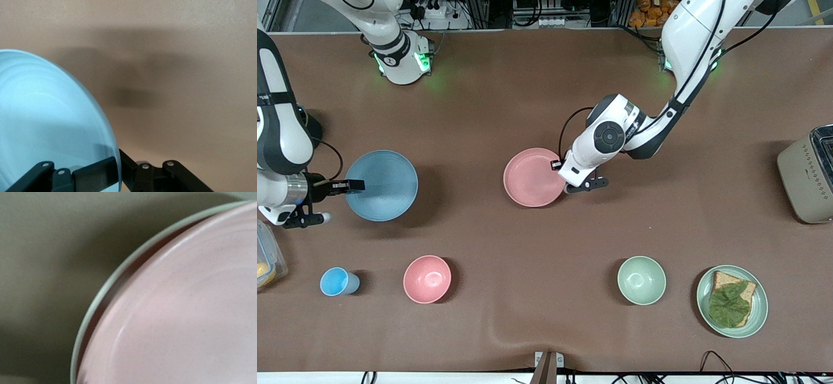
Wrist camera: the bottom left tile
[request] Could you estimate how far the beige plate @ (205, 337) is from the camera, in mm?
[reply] 173
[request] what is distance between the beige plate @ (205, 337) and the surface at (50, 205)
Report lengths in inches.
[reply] 4
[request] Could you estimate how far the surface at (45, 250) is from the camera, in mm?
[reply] 160
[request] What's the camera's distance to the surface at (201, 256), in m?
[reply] 0.15
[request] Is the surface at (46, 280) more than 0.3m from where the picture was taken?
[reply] No
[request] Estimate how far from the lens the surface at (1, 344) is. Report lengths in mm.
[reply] 173
